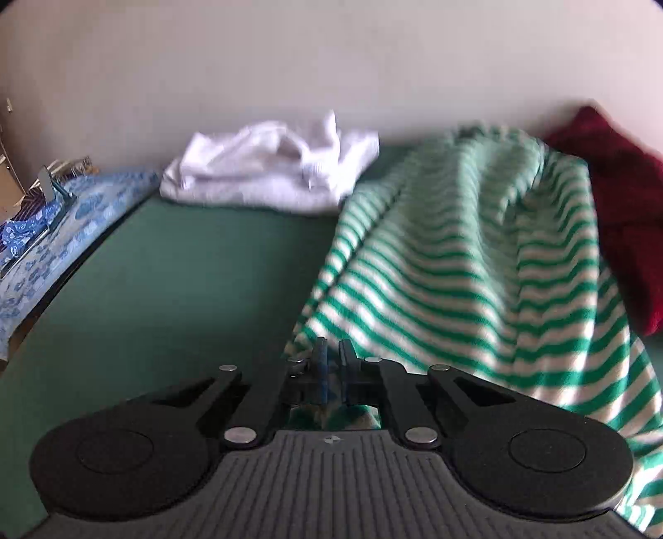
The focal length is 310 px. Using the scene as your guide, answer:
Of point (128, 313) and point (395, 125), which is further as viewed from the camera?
point (395, 125)

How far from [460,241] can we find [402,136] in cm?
20.0

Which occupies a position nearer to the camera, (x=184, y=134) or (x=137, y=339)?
(x=137, y=339)

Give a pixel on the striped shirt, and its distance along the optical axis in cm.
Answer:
[456, 270], 17.3 cm

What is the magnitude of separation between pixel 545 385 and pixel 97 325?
338 millimetres

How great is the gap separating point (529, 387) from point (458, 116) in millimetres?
280

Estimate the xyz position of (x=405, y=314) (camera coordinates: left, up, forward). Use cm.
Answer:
(-4.1, -2.5, 17.6)

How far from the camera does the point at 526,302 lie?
0.158 m

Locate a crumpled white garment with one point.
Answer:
(269, 166)

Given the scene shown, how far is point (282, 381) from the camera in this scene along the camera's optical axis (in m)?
0.080

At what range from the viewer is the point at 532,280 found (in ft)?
0.545

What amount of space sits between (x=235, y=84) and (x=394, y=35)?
21.8cm

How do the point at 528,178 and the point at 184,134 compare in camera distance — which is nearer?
the point at 528,178

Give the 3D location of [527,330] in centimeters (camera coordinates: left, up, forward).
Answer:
(-10.8, -3.3, 14.6)

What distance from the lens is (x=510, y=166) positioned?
0.694 feet

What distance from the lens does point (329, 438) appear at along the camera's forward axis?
2.20 inches

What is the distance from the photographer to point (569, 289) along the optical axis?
14.3cm

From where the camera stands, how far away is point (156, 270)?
0.257m

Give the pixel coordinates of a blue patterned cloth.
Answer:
(29, 227)

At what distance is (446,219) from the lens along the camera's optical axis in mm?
200
